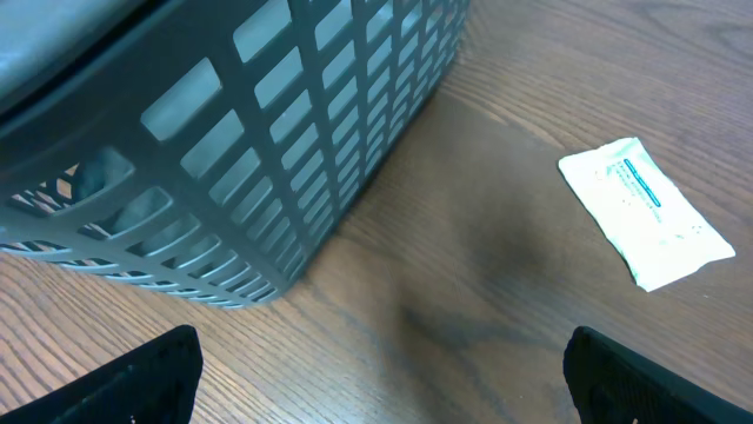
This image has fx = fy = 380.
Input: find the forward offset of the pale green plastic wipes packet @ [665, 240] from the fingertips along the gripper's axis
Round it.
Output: 20 cm.
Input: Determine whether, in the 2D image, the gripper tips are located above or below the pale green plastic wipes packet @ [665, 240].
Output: Below.
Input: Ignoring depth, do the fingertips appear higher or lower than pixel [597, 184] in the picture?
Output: Lower.
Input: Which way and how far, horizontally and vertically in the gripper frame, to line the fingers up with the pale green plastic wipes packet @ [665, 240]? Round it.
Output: Right by 24 cm, down by 9 cm.
